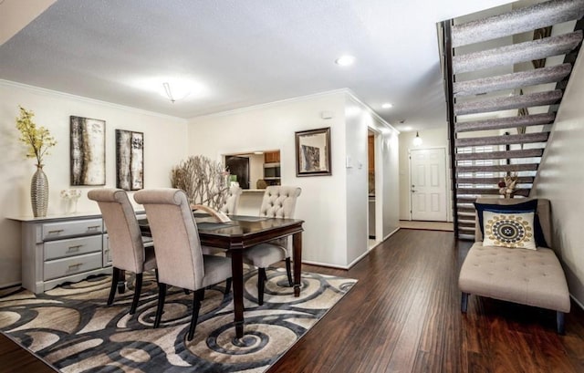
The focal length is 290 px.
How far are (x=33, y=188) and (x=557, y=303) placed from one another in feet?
16.1

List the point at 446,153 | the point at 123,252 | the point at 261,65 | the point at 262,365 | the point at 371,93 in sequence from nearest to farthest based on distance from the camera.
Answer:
the point at 262,365 → the point at 123,252 → the point at 261,65 → the point at 371,93 → the point at 446,153

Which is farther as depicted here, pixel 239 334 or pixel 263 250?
pixel 263 250

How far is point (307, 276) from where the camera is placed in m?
3.45

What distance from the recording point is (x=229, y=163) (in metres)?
5.27

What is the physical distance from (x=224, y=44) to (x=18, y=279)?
350cm

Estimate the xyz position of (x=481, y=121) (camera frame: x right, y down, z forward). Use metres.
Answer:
(2.32, -0.79, 3.59)

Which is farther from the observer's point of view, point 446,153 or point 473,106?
point 446,153

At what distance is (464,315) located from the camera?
2.41 metres

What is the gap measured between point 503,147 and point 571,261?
408 centimetres

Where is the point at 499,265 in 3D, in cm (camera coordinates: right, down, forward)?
(173, 66, 244)

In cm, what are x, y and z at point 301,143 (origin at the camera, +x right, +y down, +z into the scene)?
(13, -59, 406)

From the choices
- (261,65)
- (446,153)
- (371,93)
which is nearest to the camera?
(261,65)

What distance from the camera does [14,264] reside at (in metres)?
3.32

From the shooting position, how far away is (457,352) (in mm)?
1869

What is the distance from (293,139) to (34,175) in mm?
3085

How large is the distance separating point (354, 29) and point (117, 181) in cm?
383

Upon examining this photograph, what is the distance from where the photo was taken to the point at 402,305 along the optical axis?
2643mm

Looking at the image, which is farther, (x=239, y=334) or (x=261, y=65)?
(x=261, y=65)

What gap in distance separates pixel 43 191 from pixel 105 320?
1.89 metres

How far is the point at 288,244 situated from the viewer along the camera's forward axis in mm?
3246

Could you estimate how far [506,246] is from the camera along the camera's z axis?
2.95m

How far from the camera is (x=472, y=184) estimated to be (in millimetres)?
4887
